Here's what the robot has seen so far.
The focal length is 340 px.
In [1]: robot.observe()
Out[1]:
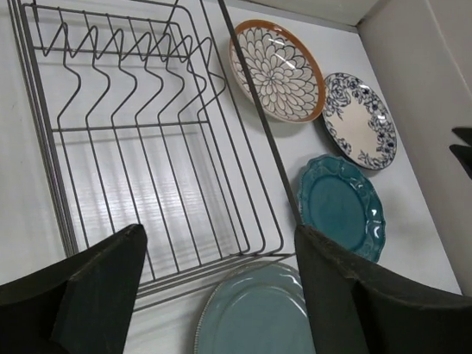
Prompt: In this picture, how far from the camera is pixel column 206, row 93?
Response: Pixel column 206, row 93 sits about 0.530 m away.

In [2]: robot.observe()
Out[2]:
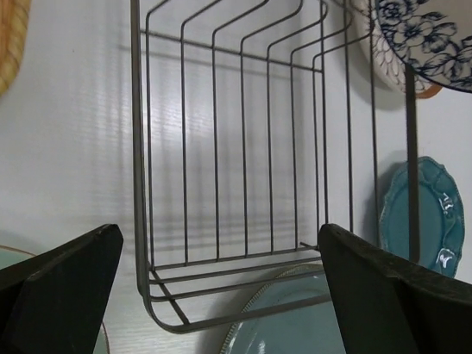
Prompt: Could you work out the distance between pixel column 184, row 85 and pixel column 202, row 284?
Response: Around 0.185 m.

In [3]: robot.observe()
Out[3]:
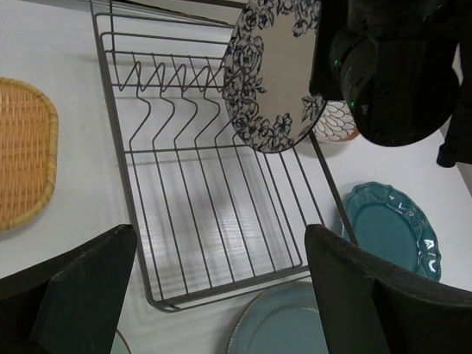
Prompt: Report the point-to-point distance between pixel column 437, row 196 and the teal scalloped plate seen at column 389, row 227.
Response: roughly 0.174 m

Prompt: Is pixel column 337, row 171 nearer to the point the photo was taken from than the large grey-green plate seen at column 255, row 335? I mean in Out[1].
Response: no

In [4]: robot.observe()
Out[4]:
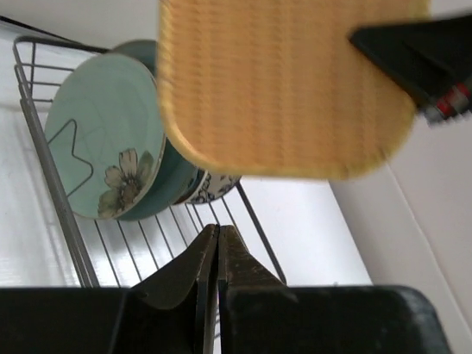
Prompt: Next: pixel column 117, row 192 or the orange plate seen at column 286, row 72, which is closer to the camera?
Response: The orange plate seen at column 286, row 72 is in front.

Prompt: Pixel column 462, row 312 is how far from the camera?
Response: Depth: 0.715 m.

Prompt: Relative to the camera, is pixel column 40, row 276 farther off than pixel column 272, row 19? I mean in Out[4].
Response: yes

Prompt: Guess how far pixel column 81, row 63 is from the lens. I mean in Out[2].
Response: Its depth is about 0.266 m.

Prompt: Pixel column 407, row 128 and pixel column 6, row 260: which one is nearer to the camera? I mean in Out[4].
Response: That would be pixel column 407, row 128.

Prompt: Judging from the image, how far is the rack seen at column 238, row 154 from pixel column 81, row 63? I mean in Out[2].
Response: Close to 0.158 m.

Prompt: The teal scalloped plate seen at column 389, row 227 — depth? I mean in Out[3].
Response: The camera is 0.569 m from the teal scalloped plate seen at column 389, row 227.

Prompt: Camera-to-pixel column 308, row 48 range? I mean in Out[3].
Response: Pixel column 308, row 48 sits about 0.401 m away.

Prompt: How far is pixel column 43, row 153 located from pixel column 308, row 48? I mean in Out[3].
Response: roughly 0.331 m

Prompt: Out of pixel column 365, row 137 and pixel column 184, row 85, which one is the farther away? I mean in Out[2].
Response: Pixel column 365, row 137 is the farther one.

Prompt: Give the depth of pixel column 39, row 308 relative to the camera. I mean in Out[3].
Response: 0.075 m or so.

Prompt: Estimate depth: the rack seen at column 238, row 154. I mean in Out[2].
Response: About 0.337 m from the camera.

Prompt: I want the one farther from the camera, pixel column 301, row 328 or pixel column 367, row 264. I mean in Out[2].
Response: It's pixel column 301, row 328.

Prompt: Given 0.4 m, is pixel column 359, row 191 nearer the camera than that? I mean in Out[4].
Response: no

